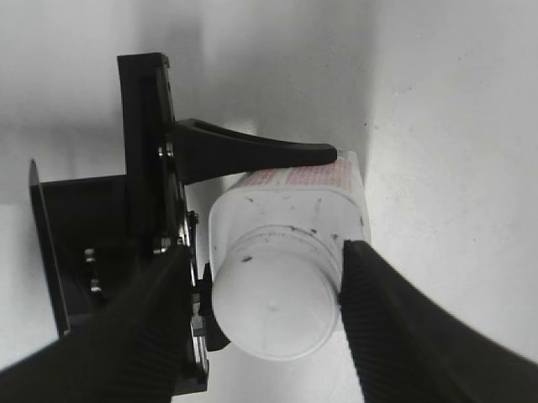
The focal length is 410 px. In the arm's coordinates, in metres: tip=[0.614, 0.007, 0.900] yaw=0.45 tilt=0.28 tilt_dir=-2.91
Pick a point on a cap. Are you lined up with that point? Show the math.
Cap: at (272, 306)
Spot straight below the gripper: (267, 272)
Gap right in the image ~ 0.003 m
Gap up in the image ~ -0.008 m
Image right, in the arm's axes = (cos(yaw), sin(yaw)) = (cos(0.45), sin(0.45)) = (0.900, 0.435)
Image up, in the arm's axes = (-sin(yaw), cos(yaw)) = (-0.435, 0.900)
Move = gap right * image right + gap up * image up = 0.003 * (0.900, 0.435) + (-0.008) * (-0.435, 0.900) = (0.006, -0.006) m
Goal = tip + move = (0.614, 0.007) + (0.006, -0.006) = (0.620, 0.001) m
Length of the move = sqrt(0.006**2 + (-0.006)**2) = 0.008 m
Lined up (within 0.02 m)? 0.008 < 0.02, so yes
